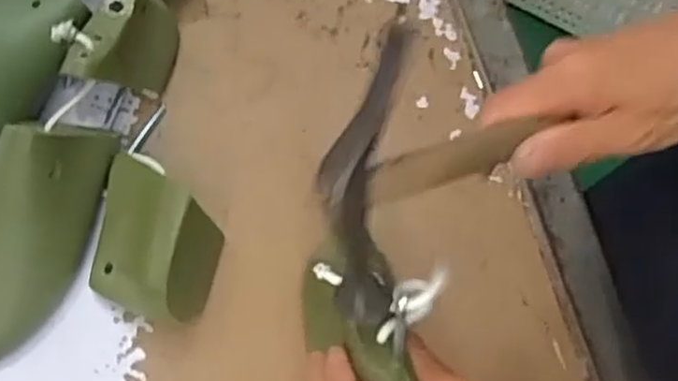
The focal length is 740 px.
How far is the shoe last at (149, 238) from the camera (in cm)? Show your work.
Endpoints: (158, 165), (129, 314)
Real span: about 10.0 cm
Span in pixels = sqrt((158 - 129)^2 + (314 - 165)^2) = 152 px
Depth = focal length * real span / span in pixels = 740 * 10.0 / 152 = 48.7 cm
